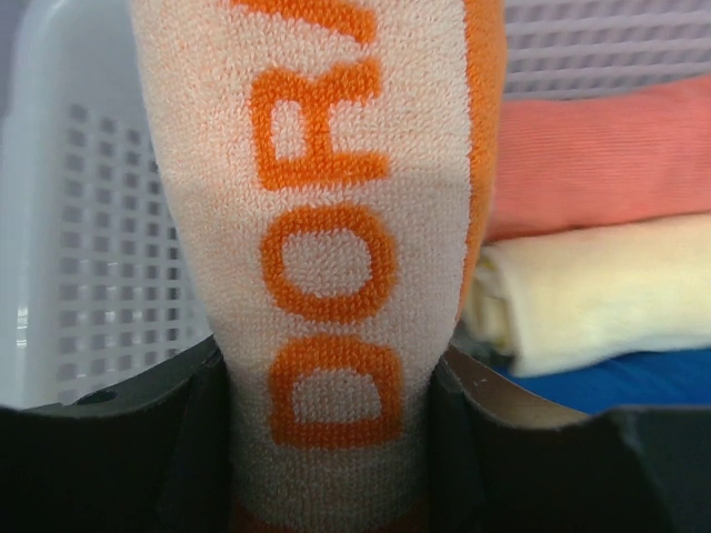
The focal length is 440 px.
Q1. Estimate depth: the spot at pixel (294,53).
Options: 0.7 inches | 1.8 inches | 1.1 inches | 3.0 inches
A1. 3.0 inches

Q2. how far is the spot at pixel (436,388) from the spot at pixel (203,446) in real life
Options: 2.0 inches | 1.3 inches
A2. 2.0 inches

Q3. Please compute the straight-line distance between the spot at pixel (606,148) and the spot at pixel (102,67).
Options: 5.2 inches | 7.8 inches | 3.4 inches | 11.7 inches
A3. 7.8 inches

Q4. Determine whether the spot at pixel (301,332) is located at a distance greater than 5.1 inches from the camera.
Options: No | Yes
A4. No

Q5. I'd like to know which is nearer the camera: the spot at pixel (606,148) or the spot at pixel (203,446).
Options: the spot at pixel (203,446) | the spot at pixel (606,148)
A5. the spot at pixel (203,446)

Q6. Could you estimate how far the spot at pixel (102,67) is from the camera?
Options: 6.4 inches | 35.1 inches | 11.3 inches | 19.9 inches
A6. 6.4 inches

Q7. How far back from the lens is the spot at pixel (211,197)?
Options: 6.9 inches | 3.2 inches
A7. 3.2 inches

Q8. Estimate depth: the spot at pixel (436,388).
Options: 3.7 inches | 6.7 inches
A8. 3.7 inches

